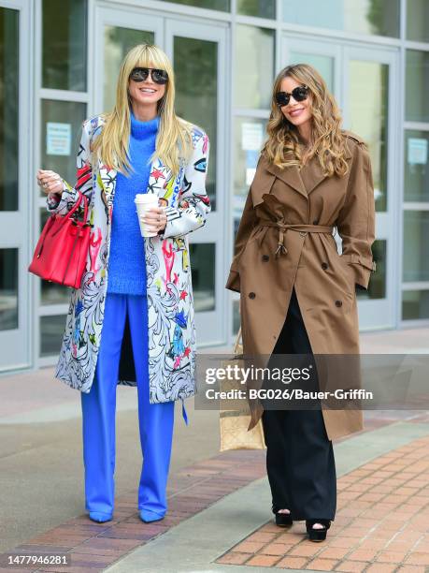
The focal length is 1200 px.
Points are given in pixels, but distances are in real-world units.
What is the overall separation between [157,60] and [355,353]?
4.76ft

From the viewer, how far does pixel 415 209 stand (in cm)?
1322

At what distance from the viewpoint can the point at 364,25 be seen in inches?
495

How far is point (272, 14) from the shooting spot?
11531 mm

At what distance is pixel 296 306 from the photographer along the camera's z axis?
4.79 meters

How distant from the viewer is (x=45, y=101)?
375 inches

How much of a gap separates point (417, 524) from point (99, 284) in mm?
1680

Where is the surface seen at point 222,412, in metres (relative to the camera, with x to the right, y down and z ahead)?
(0.03, 0.52, 4.97)

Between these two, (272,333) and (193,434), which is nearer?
(272,333)

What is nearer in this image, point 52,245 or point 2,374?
point 52,245

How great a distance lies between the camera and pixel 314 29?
472 inches

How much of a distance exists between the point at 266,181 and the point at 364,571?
156cm

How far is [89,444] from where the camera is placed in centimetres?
509

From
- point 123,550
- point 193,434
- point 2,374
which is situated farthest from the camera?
point 2,374

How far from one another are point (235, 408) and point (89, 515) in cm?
81

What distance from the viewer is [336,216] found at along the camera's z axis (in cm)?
486

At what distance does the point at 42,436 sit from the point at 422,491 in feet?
7.84

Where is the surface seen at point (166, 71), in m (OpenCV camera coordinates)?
(-0.20, -0.89, 4.99)

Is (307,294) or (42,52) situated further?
(42,52)

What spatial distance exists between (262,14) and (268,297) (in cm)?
715

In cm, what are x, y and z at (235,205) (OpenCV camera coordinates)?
(19, -76, 1122)

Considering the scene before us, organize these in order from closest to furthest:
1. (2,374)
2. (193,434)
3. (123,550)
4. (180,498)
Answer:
1. (123,550)
2. (180,498)
3. (193,434)
4. (2,374)

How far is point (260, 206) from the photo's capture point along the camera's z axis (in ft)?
16.0
